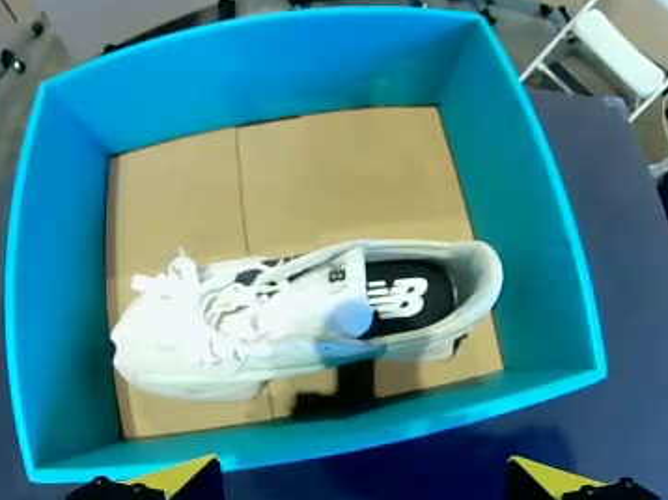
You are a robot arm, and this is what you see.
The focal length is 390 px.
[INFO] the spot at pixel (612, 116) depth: 439 millimetres
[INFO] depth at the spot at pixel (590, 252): 369 millimetres
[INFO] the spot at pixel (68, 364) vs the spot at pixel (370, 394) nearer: The spot at pixel (68, 364)
